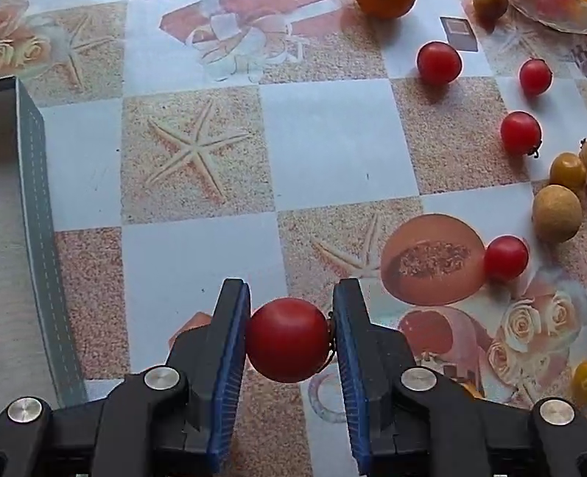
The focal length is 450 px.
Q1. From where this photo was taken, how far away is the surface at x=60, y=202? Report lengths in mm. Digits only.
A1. 182

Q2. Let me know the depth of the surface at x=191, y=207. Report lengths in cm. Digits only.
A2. 18.8

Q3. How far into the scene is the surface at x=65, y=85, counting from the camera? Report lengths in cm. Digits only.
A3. 19.5

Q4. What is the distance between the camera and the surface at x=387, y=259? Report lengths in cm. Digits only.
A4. 19.2

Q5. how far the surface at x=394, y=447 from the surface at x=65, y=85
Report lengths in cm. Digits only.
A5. 21.0

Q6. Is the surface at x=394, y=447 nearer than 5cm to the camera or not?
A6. Nope

